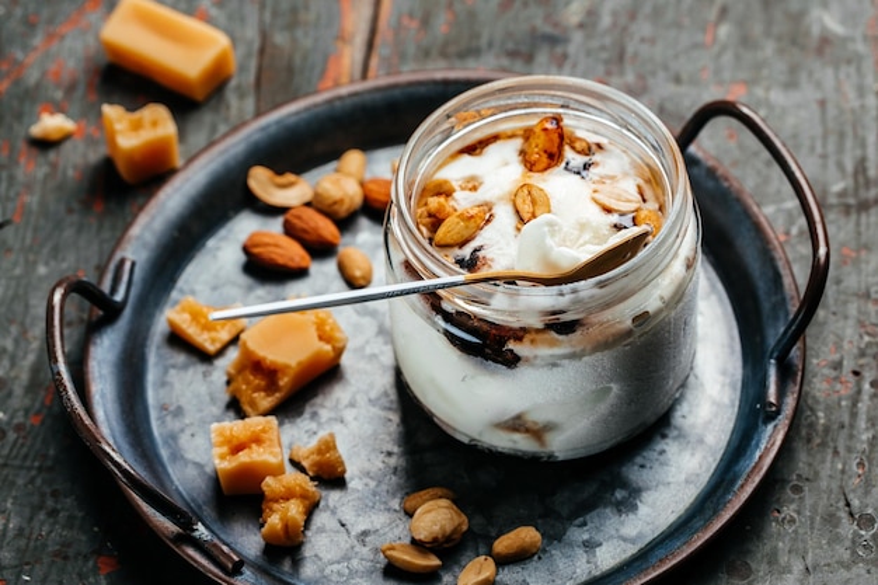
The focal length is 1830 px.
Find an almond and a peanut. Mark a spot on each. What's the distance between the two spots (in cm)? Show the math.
Almond: pixel (277, 251), depth ≈ 60.3 cm
Peanut: pixel (411, 557), depth ≈ 53.0 cm
Gap in the image plane ≈ 10.1 cm
Depth gap = 60.3 - 53.0 = 7.3 cm
Straight-line distance = √(gap in the image plane² + depth gap²) = √(10.1² + 7.3²) = 12.5 cm
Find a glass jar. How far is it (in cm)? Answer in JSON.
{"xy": [547, 331], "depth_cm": 50.9}
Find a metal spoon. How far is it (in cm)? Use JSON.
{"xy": [429, 285], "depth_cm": 50.6}
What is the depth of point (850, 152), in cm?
63.8
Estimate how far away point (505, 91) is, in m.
0.556
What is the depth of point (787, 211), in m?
0.620
